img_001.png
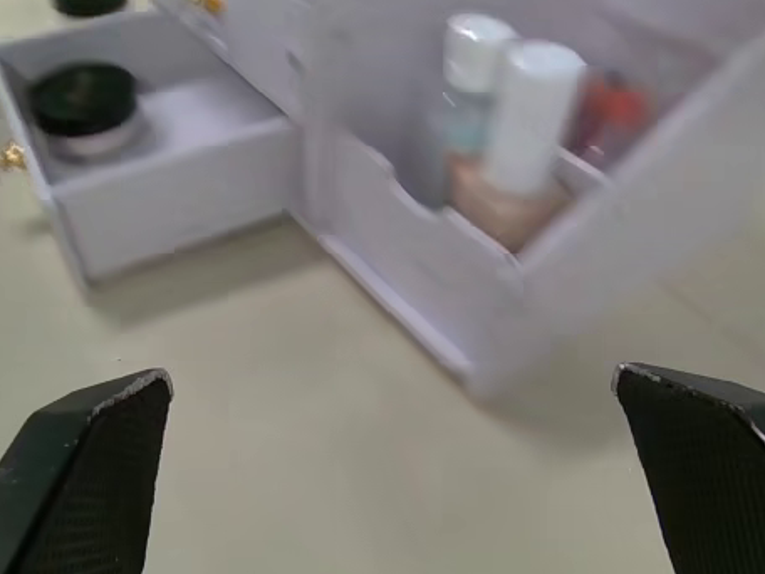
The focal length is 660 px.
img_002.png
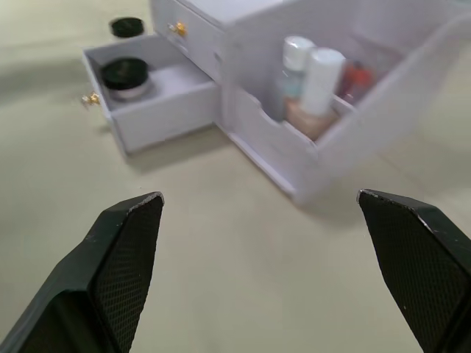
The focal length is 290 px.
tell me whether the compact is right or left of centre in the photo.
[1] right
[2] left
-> 2
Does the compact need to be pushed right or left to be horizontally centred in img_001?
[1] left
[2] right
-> 2
